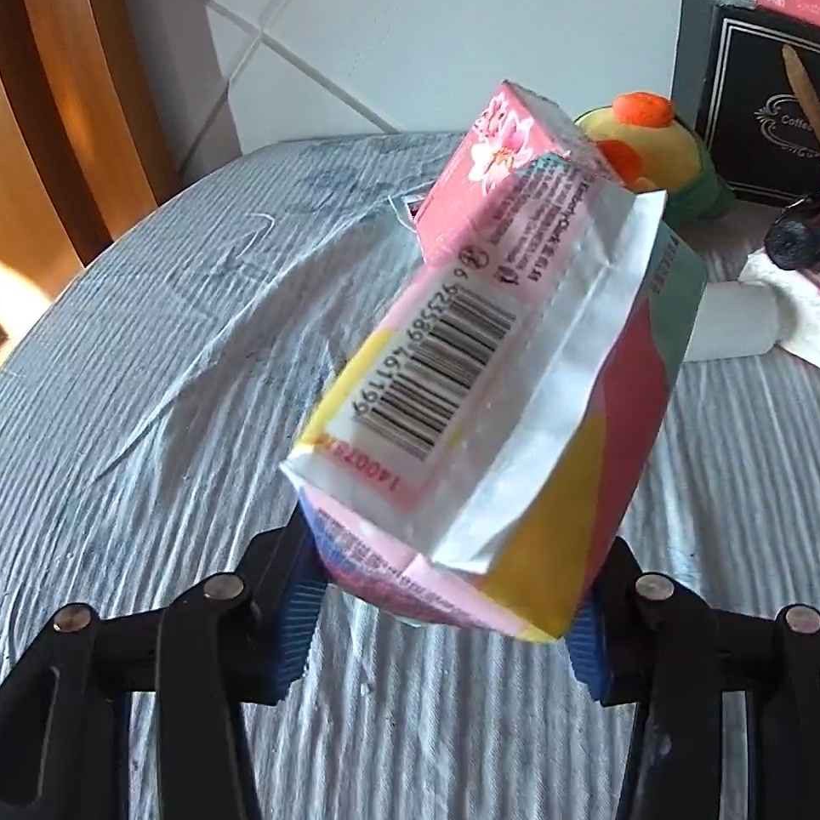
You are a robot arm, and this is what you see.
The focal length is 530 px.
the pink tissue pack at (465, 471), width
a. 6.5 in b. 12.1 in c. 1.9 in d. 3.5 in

c

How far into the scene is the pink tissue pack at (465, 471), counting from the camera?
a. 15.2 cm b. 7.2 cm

b

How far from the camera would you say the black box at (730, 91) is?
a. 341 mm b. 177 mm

a

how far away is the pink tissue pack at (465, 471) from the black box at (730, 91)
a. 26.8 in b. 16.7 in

b

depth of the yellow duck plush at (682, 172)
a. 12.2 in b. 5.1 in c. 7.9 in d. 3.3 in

a

